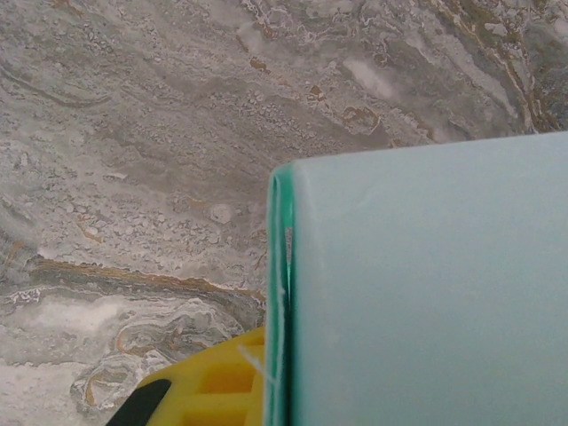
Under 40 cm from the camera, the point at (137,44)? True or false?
true
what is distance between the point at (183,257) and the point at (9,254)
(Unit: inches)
I get 3.1 in.
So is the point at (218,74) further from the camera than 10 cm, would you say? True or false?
true
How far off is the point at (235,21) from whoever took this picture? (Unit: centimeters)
Around 18.6 cm.
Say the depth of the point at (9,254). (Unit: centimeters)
Close to 15.8 cm.
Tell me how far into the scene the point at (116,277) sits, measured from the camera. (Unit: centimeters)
16.7 cm or so.
